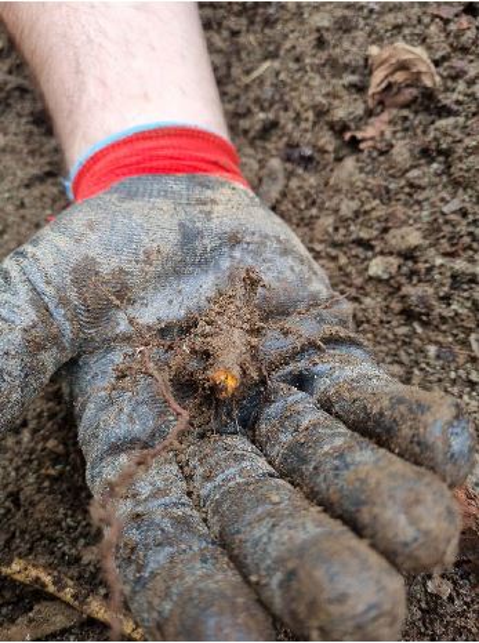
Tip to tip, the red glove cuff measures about 3.0 inches.
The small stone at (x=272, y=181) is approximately 0.5 inches in width.
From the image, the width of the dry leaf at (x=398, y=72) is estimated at 1.2 inches.
